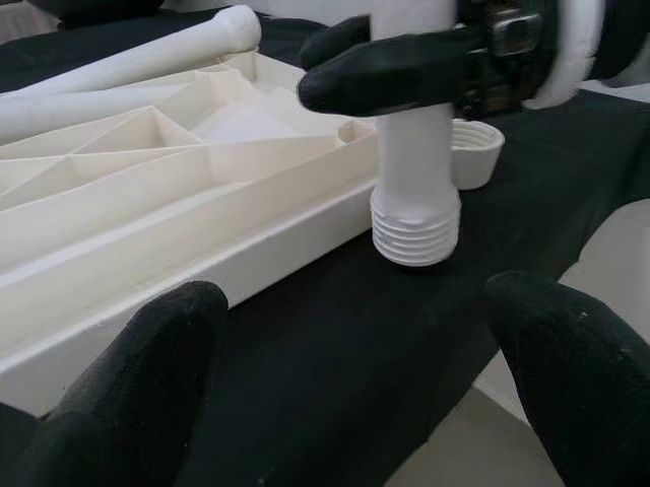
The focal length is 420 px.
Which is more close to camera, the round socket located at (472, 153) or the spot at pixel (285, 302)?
spot at pixel (285, 302)

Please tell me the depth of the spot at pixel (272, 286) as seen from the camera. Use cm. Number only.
24.6

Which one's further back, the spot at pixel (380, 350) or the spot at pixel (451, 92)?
spot at pixel (380, 350)

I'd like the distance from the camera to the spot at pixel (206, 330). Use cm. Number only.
8.5

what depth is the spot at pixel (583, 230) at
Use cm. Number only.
34.5

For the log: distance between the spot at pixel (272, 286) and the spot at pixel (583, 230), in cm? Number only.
26.7

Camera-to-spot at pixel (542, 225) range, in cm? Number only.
31.1

